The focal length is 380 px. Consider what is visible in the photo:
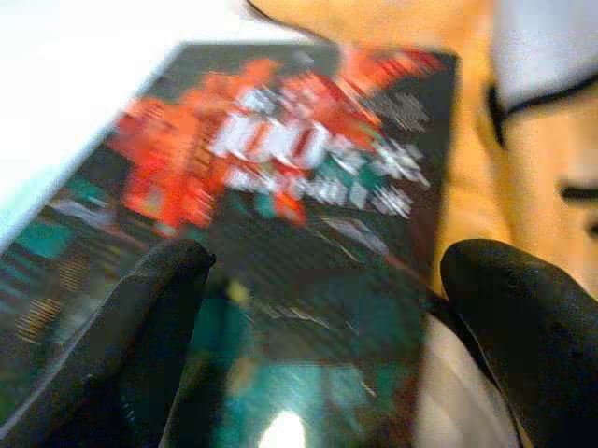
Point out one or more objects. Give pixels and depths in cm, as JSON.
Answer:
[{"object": "cover", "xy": [280, 186], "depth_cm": 12.3}]

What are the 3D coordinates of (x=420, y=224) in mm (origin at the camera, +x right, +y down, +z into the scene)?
(34, 1, 107)

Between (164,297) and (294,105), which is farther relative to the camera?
(294,105)

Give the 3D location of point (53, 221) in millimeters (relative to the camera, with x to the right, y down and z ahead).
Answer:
(-81, 0, 126)

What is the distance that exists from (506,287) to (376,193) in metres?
0.050

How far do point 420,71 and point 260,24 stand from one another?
0.111 meters

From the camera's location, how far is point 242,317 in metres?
0.098

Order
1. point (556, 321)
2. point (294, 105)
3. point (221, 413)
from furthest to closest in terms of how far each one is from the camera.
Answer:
point (294, 105)
point (221, 413)
point (556, 321)

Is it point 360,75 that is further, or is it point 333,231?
point 360,75

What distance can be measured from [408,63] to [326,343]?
4.79 inches

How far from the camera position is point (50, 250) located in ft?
0.390

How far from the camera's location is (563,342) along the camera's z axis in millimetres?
60

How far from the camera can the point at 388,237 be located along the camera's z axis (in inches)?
4.17

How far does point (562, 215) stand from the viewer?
94 mm

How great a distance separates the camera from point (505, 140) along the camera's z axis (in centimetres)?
10.8

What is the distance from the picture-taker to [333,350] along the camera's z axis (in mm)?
90

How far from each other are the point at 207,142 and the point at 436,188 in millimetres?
82

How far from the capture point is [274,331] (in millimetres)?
95
